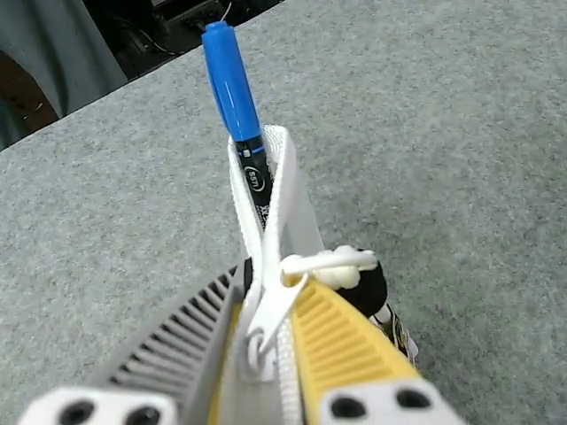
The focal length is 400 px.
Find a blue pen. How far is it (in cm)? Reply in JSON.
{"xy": [225, 66], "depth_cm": 12.9}
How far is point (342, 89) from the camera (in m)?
0.433
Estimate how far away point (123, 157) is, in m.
0.424
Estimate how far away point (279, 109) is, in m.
0.430
